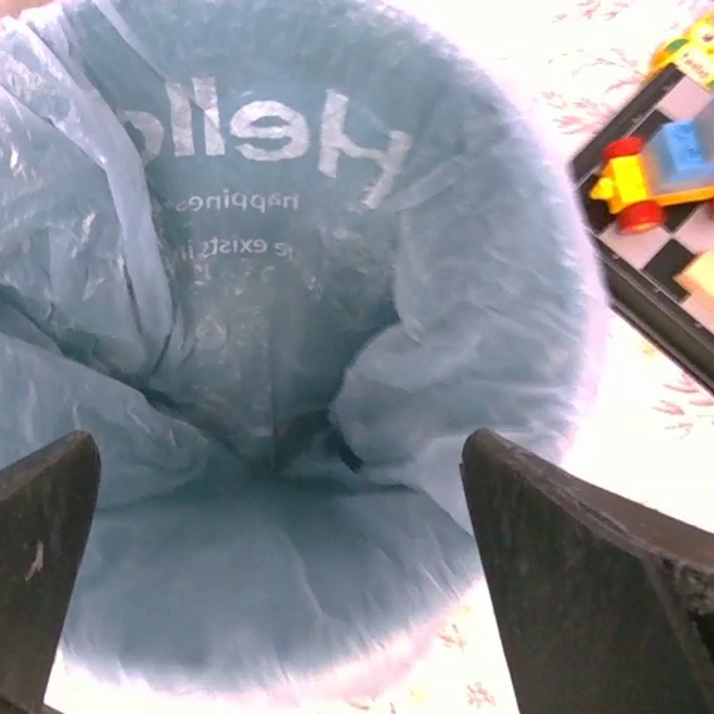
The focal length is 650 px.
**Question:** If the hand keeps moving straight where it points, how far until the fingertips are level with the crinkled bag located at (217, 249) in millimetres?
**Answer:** 212 mm

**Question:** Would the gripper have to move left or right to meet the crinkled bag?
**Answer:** left

